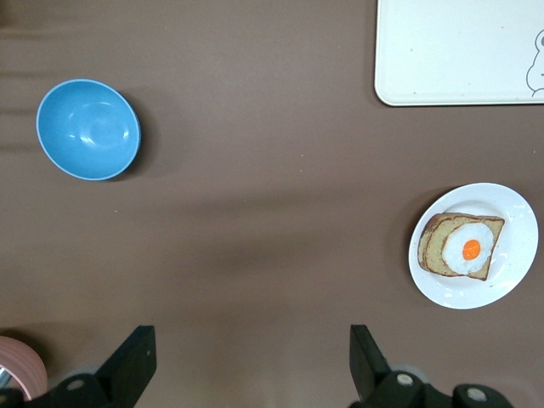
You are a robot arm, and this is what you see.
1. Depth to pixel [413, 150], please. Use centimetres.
Maybe 53.2 centimetres.
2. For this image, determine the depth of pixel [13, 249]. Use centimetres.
52.9 centimetres or so.
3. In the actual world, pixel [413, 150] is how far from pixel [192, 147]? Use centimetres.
Roughly 35.3 centimetres.
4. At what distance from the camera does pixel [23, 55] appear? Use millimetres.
Close to 467 millimetres.
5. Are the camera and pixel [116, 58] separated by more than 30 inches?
No
